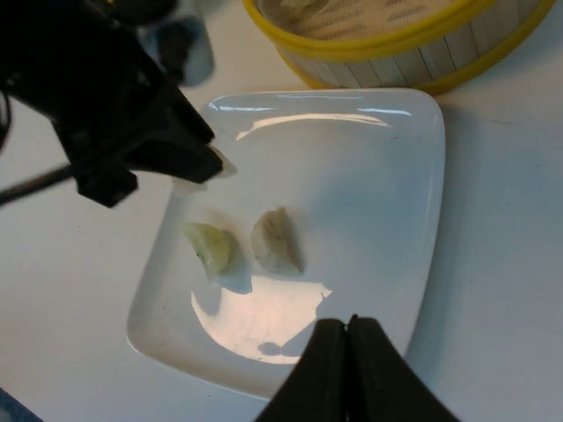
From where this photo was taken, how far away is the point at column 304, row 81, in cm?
That's 46.3 cm.
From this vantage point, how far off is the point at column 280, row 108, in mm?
455 mm, roughly.
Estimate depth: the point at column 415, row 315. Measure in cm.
It's about 33.5 cm away.
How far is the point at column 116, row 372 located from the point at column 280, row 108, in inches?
Roughly 10.3 in in a straight line.
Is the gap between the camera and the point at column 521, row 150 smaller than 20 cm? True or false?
false
